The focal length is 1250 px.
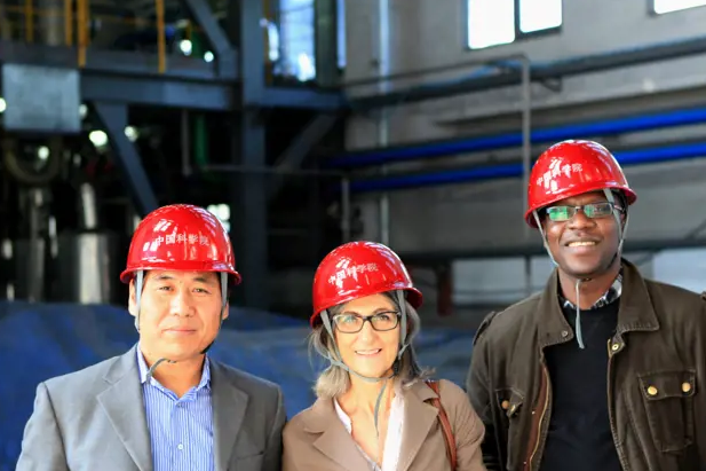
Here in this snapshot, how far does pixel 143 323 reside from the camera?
2.64 m

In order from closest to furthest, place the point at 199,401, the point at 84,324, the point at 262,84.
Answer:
the point at 199,401 < the point at 84,324 < the point at 262,84

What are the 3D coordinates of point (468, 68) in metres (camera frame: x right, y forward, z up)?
(1.30, 14.09, 1.87)

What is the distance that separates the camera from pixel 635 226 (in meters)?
12.8

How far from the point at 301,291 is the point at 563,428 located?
41.8 feet

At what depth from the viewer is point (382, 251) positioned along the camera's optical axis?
277cm

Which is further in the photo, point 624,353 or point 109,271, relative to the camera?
point 109,271

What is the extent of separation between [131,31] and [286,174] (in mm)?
2969

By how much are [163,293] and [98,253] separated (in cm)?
1246

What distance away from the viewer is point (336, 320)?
8.99 ft

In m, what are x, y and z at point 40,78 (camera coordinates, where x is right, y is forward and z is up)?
(-3.03, 12.34, 1.52)

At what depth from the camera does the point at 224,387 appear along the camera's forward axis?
2695mm

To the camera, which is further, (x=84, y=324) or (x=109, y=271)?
(x=109, y=271)

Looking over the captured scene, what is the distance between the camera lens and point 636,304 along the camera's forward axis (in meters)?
2.76

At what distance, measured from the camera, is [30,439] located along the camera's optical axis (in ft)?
8.52

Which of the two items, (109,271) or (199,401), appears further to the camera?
(109,271)

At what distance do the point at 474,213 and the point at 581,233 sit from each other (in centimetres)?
1156

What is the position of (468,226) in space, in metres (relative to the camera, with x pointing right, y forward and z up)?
(1.33, 14.35, 0.11)

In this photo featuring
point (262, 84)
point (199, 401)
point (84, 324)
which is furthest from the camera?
point (262, 84)

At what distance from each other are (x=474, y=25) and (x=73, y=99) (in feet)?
15.2

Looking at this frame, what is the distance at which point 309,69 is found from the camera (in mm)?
16535

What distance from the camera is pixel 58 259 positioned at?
15.1 m

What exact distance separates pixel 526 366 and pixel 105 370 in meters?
0.93
